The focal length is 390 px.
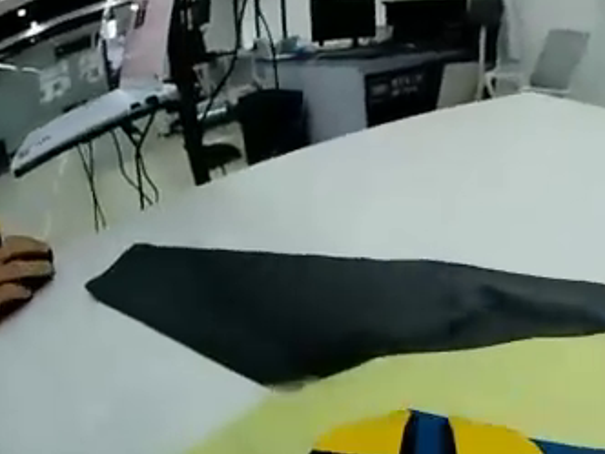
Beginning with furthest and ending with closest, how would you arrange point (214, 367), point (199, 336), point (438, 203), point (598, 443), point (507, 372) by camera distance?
point (438, 203) > point (199, 336) > point (214, 367) > point (507, 372) > point (598, 443)

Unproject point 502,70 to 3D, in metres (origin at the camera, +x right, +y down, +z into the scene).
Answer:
(1.202, -1.024, 2.068)

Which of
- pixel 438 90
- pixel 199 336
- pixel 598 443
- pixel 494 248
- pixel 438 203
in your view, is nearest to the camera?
pixel 598 443

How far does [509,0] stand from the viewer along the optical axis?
1.818m

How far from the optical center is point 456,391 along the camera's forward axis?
0.573 feet

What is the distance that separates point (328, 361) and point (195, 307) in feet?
0.395

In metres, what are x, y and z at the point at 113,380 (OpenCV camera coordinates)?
(-0.136, 0.098, 0.228)

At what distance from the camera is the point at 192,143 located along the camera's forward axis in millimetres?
736

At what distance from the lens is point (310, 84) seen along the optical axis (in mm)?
2316

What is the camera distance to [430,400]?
6.85 inches

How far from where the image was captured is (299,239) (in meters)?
0.345

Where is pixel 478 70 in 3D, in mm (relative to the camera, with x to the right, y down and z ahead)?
(1103, -1063, 2216)

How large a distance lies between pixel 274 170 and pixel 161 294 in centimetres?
25.8

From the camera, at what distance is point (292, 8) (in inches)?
200.90

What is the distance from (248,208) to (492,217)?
252 mm

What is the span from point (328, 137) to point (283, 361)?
88.40 inches

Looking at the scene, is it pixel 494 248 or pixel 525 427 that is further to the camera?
pixel 494 248

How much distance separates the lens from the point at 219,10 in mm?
5919

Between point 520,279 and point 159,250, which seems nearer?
point 520,279

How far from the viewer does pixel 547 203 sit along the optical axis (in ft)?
1.087

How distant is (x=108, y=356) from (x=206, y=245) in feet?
0.485

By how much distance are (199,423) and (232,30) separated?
23.103 feet

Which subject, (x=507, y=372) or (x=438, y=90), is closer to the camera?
(x=507, y=372)
